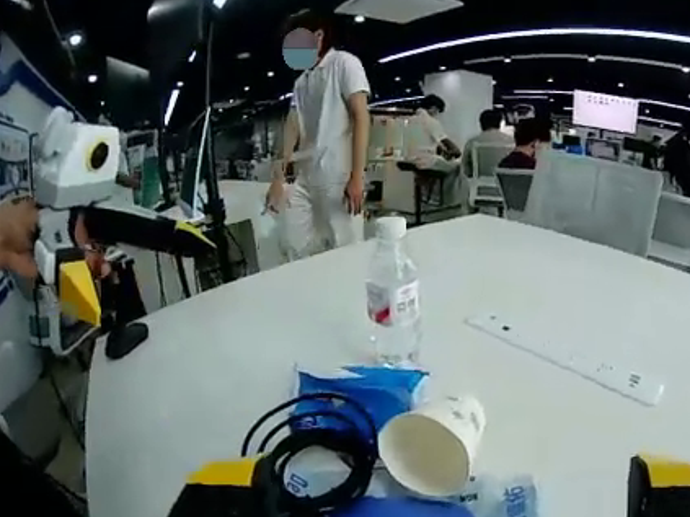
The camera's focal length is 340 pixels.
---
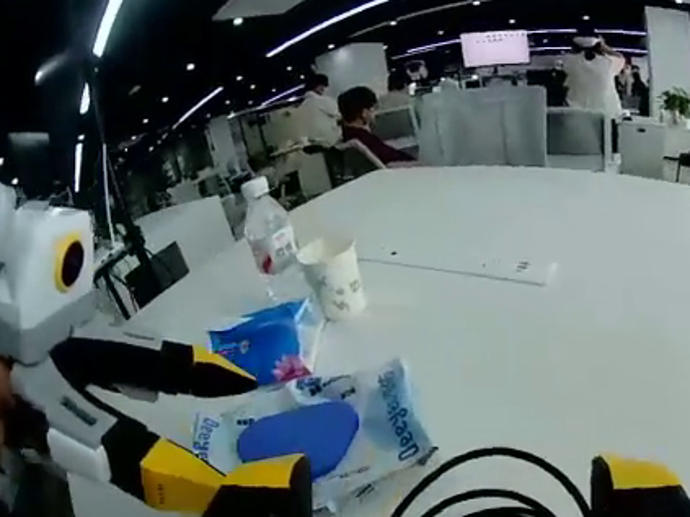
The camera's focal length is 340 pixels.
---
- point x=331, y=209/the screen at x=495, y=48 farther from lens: The screen at x=495, y=48.
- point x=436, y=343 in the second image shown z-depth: 32.7cm.
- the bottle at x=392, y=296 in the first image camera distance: 37.8cm.
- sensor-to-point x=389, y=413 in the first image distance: 30.1cm.
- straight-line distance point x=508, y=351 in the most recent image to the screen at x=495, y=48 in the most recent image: 340.7cm.
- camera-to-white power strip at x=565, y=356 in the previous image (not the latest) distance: 37.7cm.
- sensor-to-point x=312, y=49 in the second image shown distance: 499.5cm.
